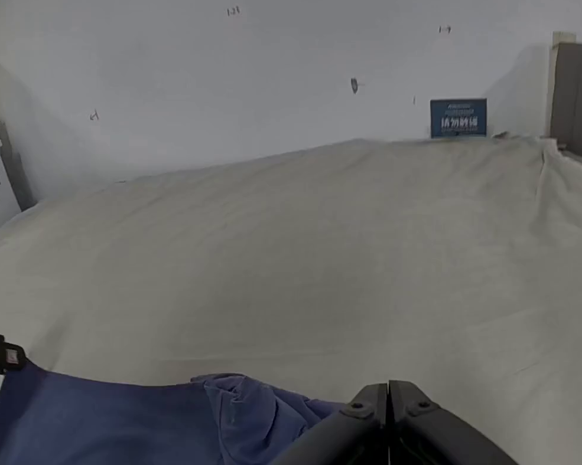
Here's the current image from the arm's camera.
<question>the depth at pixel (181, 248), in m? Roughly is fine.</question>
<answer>~0.60 m</answer>
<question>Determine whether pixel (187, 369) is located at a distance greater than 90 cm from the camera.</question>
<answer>no</answer>
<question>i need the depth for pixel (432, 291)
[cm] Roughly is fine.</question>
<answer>~36 cm</answer>
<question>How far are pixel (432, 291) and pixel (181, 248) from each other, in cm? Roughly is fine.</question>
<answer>~43 cm</answer>
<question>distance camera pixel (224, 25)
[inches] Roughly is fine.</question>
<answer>~36 in</answer>
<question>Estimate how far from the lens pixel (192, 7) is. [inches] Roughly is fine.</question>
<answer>~35 in</answer>
